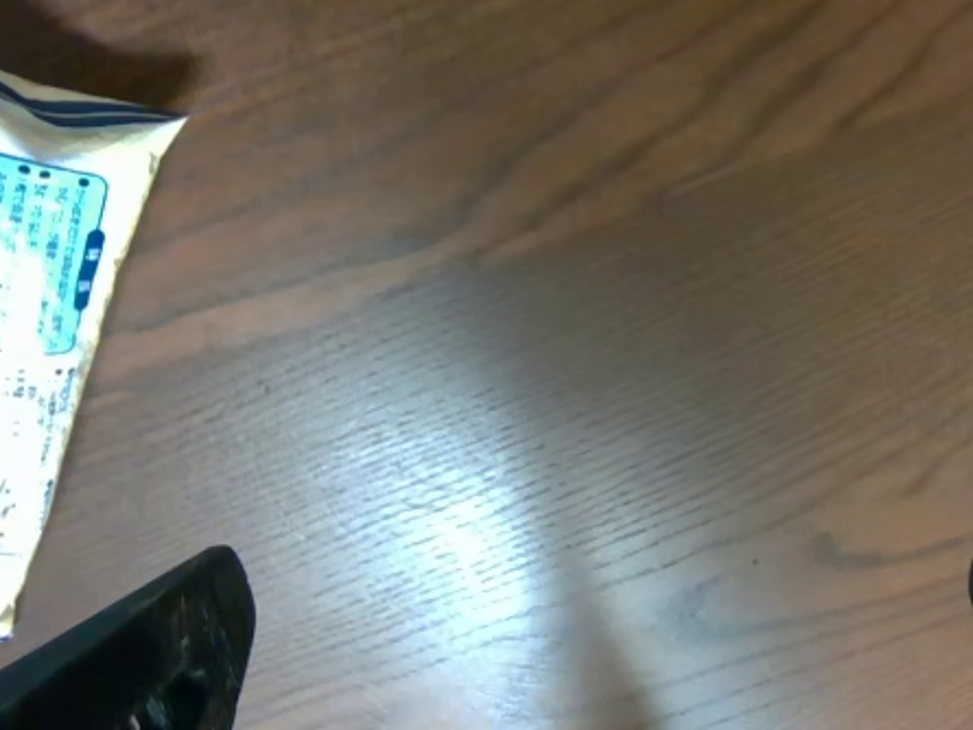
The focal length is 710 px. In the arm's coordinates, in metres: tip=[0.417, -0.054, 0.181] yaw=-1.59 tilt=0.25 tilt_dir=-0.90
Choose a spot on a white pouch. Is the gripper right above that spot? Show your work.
White pouch: pixel (25, 158)
Spot straight below the gripper: (500, 295)
Gap right in the image ~ -0.133 m
Gap up in the image ~ 0.052 m
Image right, in the arm's axes = (cos(yaw), sin(yaw)) = (cos(-1.59), sin(-1.59)) = (-0.019, -1.000)
Image up, in the arm's axes = (-sin(yaw), cos(yaw)) = (1.000, -0.019)
Move = gap right * image right + gap up * image up = -0.133 * (-0.019, -1.000) + 0.052 * (1.000, -0.019) = (0.055, 0.132) m
Target = tip + move = (0.417, -0.054) + (0.055, 0.132) = (0.472, 0.078) m
Distance to move = sqrt(0.055**2 + 0.132**2) = 0.143 m
Lined up (within 0.02 m)? 0.143 >= 0.02, so no
